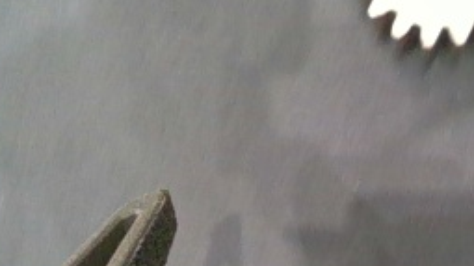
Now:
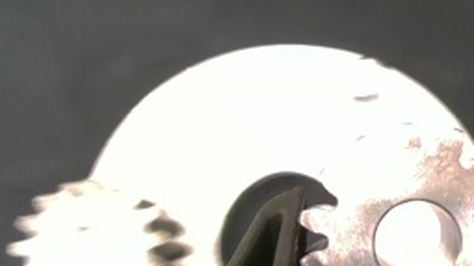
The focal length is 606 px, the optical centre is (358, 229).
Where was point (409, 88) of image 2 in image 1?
out of view
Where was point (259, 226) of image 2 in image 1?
on the gripper
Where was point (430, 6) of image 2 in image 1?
out of view
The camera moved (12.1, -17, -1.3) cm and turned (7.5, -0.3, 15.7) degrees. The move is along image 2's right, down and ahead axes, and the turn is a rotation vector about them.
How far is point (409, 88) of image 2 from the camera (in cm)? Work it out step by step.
Same point in image 1: out of view, so can't triangulate
Depth ≈ 21.3 cm
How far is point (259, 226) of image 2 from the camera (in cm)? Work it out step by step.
Same point in image 1: it moves with the camera, so can't triangulate
Depth ≈ 10.9 cm
